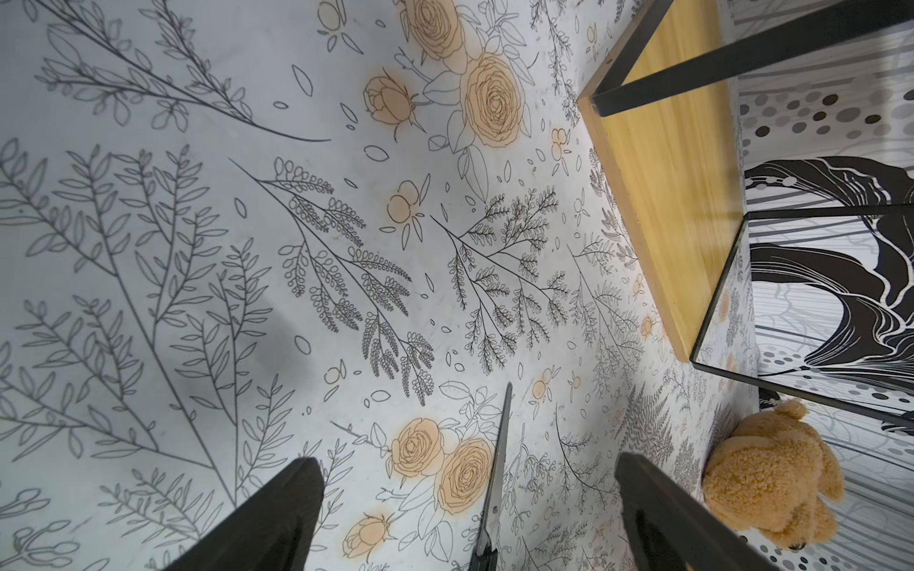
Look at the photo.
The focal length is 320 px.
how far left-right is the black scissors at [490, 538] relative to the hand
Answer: 1.7 centimetres right
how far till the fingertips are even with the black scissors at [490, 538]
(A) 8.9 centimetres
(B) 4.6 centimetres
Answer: (B) 4.6 centimetres
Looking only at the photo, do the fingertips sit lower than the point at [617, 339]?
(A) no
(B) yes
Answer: (B) yes
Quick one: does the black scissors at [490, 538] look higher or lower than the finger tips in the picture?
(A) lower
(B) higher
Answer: (A) lower
